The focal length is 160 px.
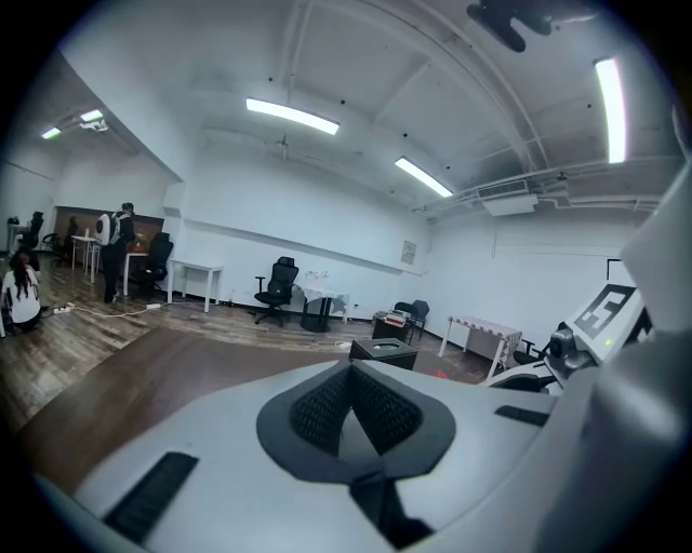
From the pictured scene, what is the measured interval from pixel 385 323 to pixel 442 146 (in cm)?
321.5

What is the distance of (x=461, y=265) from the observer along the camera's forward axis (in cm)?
353.5

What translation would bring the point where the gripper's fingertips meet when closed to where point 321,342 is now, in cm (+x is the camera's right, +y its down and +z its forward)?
(-43.7, 96.2, 231.0)

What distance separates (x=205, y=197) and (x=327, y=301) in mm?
3193

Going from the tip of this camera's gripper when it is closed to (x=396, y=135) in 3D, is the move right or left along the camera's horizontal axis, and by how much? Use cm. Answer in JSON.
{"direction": "right", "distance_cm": 79.0}

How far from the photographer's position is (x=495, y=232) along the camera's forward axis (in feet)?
9.297

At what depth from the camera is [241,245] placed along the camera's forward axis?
284.7cm

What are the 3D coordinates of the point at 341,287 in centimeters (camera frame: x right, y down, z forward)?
(-18.7, 23.1, 373.6)

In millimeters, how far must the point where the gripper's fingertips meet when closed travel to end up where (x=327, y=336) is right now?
2800

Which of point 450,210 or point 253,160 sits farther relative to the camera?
point 450,210

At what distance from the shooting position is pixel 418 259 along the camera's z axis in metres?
4.435

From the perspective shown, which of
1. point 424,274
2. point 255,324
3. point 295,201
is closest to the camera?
point 255,324

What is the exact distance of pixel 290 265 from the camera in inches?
118.72

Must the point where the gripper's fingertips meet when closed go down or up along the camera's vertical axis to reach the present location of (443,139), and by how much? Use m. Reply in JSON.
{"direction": "up", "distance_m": 2.356}

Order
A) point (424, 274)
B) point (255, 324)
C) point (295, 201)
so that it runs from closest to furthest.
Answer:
point (255, 324)
point (295, 201)
point (424, 274)

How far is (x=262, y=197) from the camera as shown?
283.6 centimetres

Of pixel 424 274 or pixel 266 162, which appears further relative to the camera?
pixel 424 274

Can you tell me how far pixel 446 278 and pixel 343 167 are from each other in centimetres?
361.7

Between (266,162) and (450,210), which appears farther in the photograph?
(450,210)

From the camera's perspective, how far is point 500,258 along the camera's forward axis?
8.901 ft

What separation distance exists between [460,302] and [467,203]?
8.002ft

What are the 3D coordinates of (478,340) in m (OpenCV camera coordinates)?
(2.791, 1.364, 2.863)

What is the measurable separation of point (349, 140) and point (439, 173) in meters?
1.932

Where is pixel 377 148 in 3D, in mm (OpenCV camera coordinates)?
(535, -2431, 2565)

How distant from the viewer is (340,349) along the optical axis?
2.338 m

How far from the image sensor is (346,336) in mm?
2880

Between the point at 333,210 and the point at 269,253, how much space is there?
5.359 ft
